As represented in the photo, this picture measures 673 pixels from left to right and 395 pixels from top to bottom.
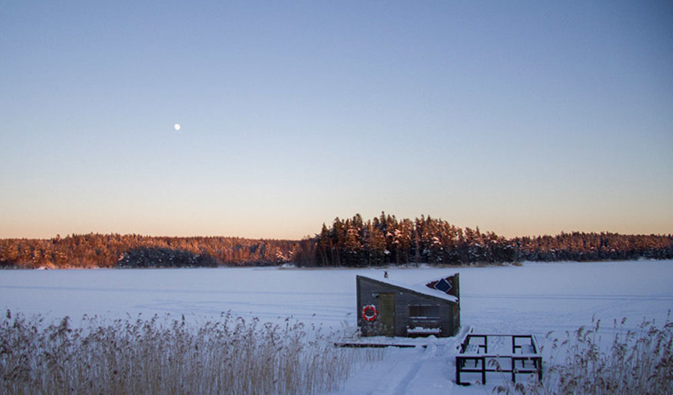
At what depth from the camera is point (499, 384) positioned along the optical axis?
9828 millimetres

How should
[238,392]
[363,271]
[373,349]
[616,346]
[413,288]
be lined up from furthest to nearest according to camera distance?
[363,271] > [413,288] > [373,349] > [616,346] > [238,392]

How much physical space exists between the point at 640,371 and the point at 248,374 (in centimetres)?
720

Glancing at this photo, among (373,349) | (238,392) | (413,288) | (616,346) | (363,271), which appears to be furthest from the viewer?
(363,271)

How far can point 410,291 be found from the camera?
1545cm

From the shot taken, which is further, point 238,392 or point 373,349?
point 373,349

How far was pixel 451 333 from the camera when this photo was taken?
15.0 metres

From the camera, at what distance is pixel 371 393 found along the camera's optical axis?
8.66m

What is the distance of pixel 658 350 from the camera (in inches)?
336

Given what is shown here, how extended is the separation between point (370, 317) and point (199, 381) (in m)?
7.67

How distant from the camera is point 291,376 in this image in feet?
30.4

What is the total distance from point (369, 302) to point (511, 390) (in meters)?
6.94

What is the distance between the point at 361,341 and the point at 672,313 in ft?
43.8

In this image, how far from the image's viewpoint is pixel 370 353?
12.3 metres

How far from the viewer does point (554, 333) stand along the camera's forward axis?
15.9 m

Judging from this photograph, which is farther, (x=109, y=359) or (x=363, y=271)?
(x=363, y=271)

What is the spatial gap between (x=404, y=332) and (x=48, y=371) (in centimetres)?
977

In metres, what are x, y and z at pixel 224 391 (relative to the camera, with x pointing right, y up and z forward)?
(-1.81, -3.15, 8.28)

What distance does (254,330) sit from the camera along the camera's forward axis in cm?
1633

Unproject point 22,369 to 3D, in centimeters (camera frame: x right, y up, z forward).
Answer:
(-452, -248, 736)

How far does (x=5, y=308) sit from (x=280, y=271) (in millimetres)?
53867

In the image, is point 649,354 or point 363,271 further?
point 363,271

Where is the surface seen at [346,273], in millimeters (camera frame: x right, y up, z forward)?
(1288, -9346, 63125)
